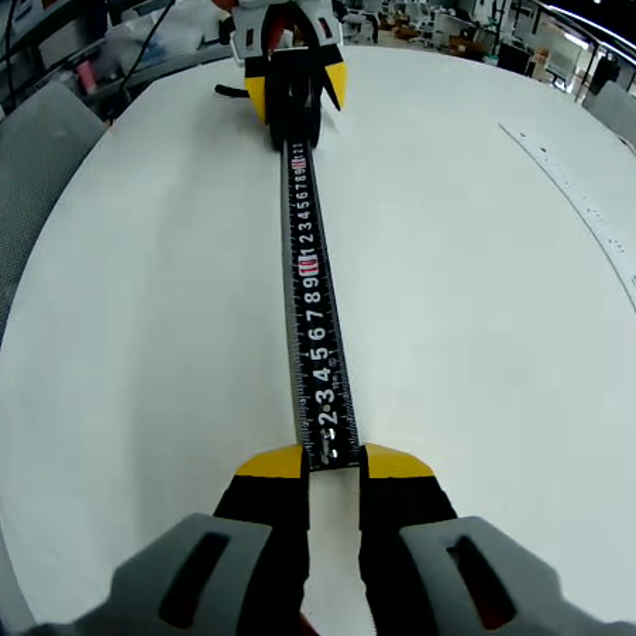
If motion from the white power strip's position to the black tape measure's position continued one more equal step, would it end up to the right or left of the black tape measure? Left.
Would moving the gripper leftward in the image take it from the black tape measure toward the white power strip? No.
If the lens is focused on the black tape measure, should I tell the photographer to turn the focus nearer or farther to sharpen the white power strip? Farther.
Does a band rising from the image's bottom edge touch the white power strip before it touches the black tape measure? No.
